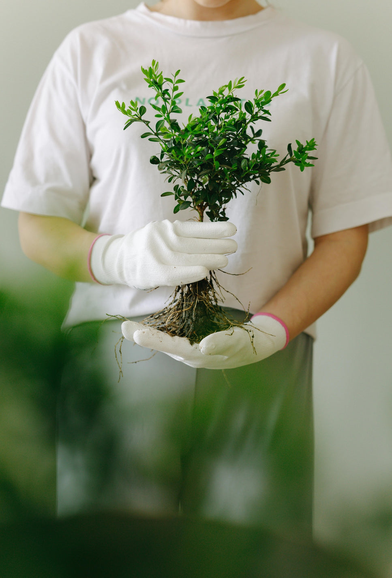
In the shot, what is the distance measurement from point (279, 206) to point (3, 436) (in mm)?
885

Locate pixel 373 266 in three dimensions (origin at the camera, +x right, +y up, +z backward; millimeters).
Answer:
(639, 81, -1597)

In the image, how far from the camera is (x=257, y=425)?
28cm

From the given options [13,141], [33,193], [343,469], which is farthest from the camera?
[13,141]

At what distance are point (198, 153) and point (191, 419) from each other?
0.46m

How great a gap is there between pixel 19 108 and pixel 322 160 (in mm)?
1015

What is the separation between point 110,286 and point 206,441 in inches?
28.1

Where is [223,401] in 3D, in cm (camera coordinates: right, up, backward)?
(2, -8, -30)

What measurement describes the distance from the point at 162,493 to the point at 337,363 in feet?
4.68

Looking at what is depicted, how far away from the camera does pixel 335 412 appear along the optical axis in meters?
1.56

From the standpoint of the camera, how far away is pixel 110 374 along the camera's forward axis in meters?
0.26

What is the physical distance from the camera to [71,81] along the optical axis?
985 mm

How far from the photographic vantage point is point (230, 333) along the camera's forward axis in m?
0.77

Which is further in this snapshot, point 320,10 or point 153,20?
point 320,10

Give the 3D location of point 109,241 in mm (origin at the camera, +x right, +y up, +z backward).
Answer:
(-175, 96, -899)

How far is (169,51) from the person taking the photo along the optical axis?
101 centimetres

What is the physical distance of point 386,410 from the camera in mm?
275

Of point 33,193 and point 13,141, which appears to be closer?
point 33,193

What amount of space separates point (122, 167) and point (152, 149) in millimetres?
78

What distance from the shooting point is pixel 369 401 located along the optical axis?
5.07 ft

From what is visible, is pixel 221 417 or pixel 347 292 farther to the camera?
pixel 347 292

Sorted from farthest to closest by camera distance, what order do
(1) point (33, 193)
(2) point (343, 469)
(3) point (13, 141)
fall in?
(3) point (13, 141) → (1) point (33, 193) → (2) point (343, 469)

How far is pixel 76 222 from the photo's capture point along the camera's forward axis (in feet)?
3.44
